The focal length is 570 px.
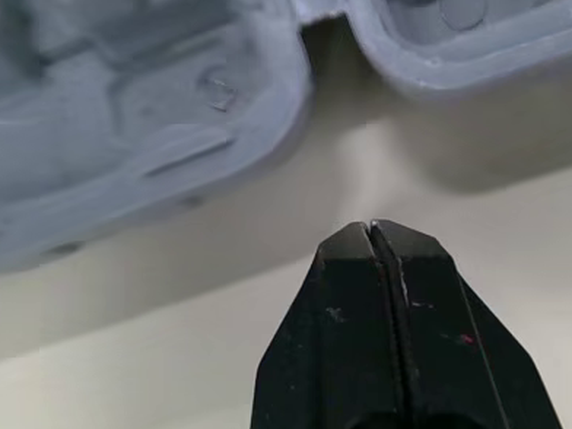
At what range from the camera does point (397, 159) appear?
98mm

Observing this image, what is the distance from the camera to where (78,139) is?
10.5 centimetres

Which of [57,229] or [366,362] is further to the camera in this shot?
[57,229]

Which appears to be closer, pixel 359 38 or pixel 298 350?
pixel 298 350

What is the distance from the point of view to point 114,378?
0.351 ft

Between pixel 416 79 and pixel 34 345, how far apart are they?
0.085m

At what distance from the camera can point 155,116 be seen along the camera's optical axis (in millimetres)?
103

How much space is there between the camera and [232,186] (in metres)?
0.091

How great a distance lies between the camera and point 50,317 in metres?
0.111

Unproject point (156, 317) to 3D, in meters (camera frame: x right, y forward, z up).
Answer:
(-0.023, 0.106, -0.019)

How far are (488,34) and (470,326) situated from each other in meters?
0.045

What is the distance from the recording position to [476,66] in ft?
0.273

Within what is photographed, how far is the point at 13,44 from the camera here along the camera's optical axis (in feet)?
0.366

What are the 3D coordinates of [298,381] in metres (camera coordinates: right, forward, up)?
(0.001, 0.062, -0.018)

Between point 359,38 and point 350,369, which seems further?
point 359,38

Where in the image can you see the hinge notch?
[320, 32]

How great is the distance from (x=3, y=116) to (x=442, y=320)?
9.1 centimetres
